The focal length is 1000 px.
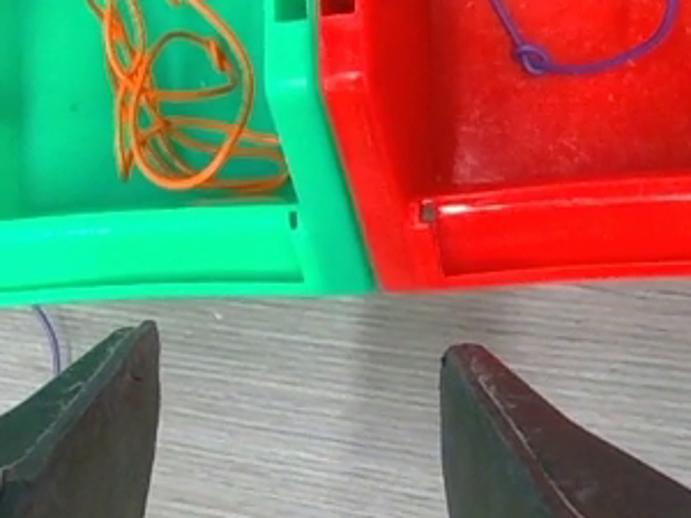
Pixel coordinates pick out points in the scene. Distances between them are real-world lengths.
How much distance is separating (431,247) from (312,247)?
0.03 metres

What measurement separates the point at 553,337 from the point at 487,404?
14.5 cm

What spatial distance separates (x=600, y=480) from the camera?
9.3 centimetres

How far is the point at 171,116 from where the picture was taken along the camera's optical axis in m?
0.28

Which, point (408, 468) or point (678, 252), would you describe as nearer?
point (678, 252)

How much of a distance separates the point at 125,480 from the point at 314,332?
0.15 m

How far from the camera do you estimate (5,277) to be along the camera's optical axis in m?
0.25

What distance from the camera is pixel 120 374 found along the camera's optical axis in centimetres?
12.4

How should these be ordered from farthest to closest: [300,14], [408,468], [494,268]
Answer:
[408,468], [494,268], [300,14]

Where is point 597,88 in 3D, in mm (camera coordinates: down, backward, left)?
(-43, -250, -63)

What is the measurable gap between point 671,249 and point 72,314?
6.54 inches

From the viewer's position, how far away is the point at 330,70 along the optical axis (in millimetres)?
187

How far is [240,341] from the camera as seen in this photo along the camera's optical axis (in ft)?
0.90

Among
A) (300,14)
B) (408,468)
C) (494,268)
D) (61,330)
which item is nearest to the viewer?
(300,14)

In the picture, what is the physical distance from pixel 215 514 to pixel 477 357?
0.16 m

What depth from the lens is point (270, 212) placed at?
0.734ft

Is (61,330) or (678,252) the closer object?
(678,252)

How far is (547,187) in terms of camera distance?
0.21 meters

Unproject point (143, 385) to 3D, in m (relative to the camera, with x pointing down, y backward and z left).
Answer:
(0.017, -0.134, 0.027)

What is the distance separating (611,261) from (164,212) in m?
0.10

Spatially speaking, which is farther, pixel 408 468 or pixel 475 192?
pixel 408 468

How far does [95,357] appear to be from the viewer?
131mm

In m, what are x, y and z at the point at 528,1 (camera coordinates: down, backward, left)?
(-0.066, -0.255, -0.046)
